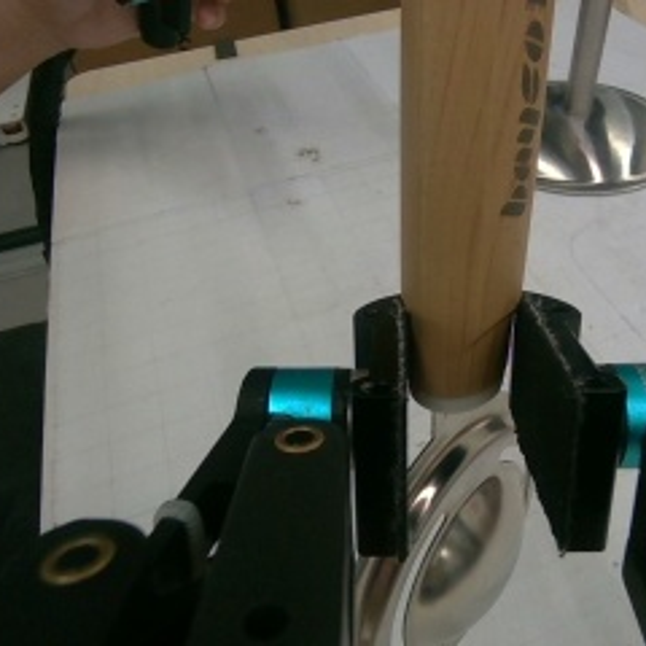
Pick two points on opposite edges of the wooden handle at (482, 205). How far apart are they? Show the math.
True size ≈ 2.0 cm
Edges: (402, 205), (531, 205)
Apparent size = 531 - 402 = 129 px
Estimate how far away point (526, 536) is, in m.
0.217
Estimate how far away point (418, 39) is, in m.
0.084
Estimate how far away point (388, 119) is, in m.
0.434
